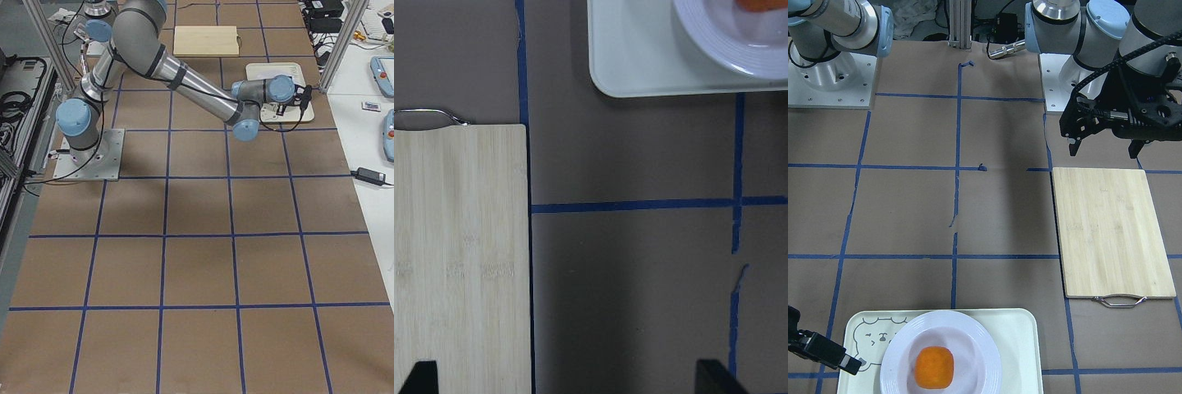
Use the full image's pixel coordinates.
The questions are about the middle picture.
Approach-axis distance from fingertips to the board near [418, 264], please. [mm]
309mm along the approach axis.
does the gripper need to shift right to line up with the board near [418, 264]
Nope.
